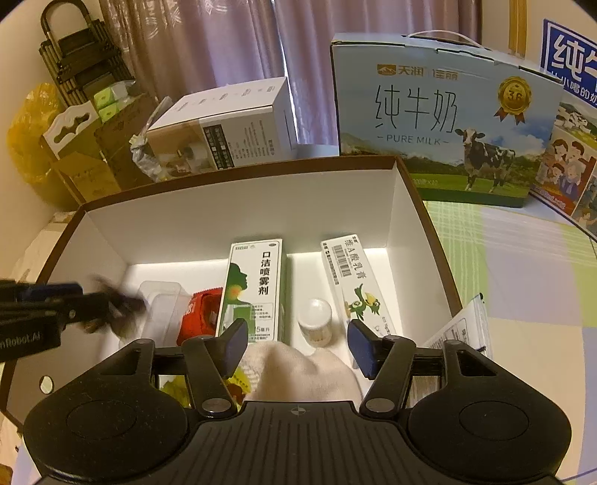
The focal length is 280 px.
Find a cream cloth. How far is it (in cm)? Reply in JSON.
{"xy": [298, 373], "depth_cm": 17.9}
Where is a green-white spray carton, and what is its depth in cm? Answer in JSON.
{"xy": [253, 287], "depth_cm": 25.3}
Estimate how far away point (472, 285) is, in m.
0.253
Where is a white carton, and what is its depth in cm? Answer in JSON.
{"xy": [354, 287], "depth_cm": 24.4}
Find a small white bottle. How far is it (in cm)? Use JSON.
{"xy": [316, 324], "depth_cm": 20.5}
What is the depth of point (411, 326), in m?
0.214
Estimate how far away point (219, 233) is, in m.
0.287
